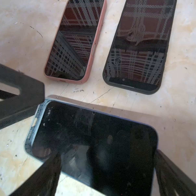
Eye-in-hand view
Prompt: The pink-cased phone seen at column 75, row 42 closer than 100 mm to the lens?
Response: no

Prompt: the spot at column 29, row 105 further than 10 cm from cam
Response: no

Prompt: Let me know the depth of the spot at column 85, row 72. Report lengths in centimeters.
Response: about 15.6 cm

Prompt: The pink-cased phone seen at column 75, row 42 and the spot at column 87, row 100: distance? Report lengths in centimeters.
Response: about 8.8 cm

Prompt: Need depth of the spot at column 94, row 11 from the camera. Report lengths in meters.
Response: about 0.178 m

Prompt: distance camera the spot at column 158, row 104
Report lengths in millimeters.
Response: about 130 mm

